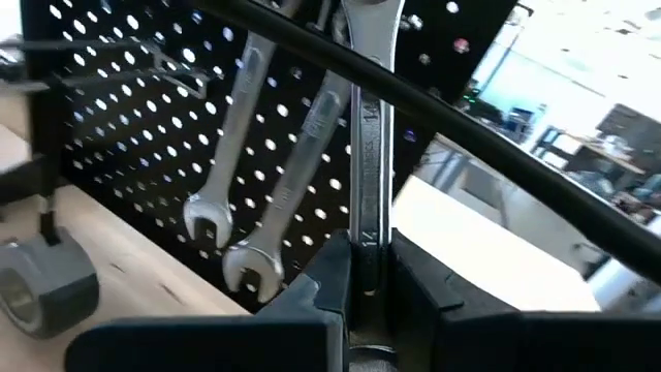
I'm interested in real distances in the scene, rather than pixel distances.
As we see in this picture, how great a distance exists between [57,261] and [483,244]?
86.7cm

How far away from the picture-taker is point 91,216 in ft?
1.018

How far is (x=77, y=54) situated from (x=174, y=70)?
106mm

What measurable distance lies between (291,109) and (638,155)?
4.418 meters

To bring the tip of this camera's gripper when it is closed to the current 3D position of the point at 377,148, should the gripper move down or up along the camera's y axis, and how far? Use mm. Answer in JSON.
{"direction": "up", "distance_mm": 29}

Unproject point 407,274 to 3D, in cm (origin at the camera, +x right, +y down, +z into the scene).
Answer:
(1.6, 1.9, 7.5)

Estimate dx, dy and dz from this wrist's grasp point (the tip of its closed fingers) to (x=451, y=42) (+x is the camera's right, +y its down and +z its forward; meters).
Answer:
(0.047, -0.090, 0.056)

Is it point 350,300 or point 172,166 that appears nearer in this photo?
point 350,300

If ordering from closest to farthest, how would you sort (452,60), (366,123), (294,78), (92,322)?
(366,123), (452,60), (294,78), (92,322)

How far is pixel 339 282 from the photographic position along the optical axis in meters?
0.069

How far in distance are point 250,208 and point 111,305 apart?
13.1cm

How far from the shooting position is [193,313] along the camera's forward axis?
0.903 feet

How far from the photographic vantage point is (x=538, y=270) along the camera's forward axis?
86.3 centimetres

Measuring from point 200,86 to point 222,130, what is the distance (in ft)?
0.106

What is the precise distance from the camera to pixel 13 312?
0.616 ft

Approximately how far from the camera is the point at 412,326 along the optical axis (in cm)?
7.2

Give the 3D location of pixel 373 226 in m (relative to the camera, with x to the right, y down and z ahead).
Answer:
(0.010, 0.010, 0.089)

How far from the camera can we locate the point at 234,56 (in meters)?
0.211

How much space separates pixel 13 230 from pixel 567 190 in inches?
14.50

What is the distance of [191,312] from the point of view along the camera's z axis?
27.5 cm

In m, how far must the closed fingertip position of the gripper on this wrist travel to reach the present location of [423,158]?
0.089

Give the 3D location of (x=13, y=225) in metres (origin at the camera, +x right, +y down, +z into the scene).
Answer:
(-0.264, 0.031, 0.271)

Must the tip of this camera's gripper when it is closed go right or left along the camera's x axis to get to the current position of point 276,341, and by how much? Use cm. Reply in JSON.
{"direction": "left", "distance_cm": 1.7}

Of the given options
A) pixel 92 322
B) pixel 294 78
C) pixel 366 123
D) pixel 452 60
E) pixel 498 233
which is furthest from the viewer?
pixel 498 233

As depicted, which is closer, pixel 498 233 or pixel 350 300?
pixel 350 300

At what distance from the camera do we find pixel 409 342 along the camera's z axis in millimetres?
75

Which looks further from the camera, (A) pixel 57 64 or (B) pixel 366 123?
(A) pixel 57 64
